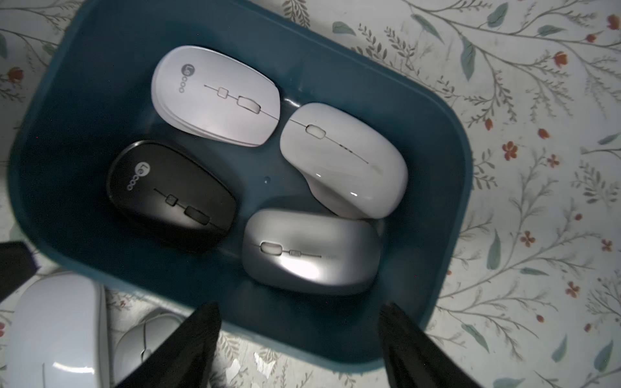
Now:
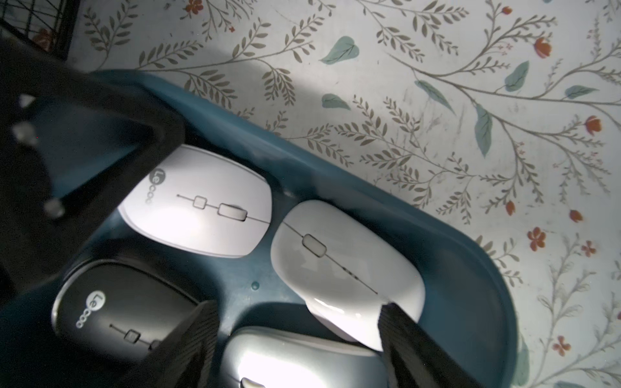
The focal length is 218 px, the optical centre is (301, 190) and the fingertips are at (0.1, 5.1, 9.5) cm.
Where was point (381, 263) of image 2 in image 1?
[372, 143]
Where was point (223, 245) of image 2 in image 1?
[242, 133]
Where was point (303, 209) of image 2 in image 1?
[305, 109]
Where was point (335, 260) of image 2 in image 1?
[333, 140]
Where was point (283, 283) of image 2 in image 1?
[290, 169]
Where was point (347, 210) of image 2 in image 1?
[339, 107]
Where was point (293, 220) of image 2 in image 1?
[297, 117]
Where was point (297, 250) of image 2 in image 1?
[301, 137]
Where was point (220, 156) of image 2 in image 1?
[237, 61]
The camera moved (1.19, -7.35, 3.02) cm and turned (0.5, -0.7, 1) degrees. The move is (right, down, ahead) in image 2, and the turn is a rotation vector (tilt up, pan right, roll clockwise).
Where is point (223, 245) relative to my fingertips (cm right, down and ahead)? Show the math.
Same point in image 1: (242, 133)
Lens distortion: small
Without the rotation = (242, 133) rotated by (-0.5, 0.7, -1) degrees = (244, 136)
Disparity in y = 136 - 245 = -109 px
Pixels from centre = 136 - 190 = -54 px
Depth = (focal length * move down - pixels from centre * move ahead) / disparity = (218 * (-7.35) - (-54) * 3.02) / (-109) = (-1602.3 - (-163.08)) / (-109) = -1439.22 / (-109) = 13.2 cm
Right of the camera = (x - centre x) * depth / focal length = (223 - 301) * 13.2 / 218 = -4.7 cm
Down from the camera = (y - centre y) * depth / focal length = (245 - 190) * 13.2 / 218 = 3.3 cm
Offset = (right, down, depth) - fingertips = (-4.7, 3.3, 13.2) - (0.1, 5.1, 9.5) = (-4.8, -1.8, 3.7) cm
Would the fingertips close on that exact spot? no
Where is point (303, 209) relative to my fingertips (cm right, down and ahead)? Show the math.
Same point in image 1: (305, 109)
Lens distortion: small
Without the rotation = (305, 109) rotated by (-0.5, 0.7, -1) degrees = (306, 111)
Disparity in y = 111 - 209 = -98 px
Pixels from centre = 111 - 190 = -79 px
Depth = (focal length * move down - pixels from centre * move ahead) / disparity = (218 * (-7.35) - (-79) * 3.02) / (-98) = (-1602.3 - (-238.58)) / (-98) = -1363.72 / (-98) = 13.9 cm
Right of the camera = (x - centre x) * depth / focal length = (303 - 301) * 13.9 / 218 = 0.1 cm
Down from the camera = (y - centre y) * depth / focal length = (209 - 190) * 13.9 / 218 = 1.2 cm
Offset = (right, down, depth) - fingertips = (0.1, 1.2, 13.9) - (0.1, 5.1, 9.5) = (0.0, -3.9, 4.4) cm
Would the fingertips close on that exact spot? no
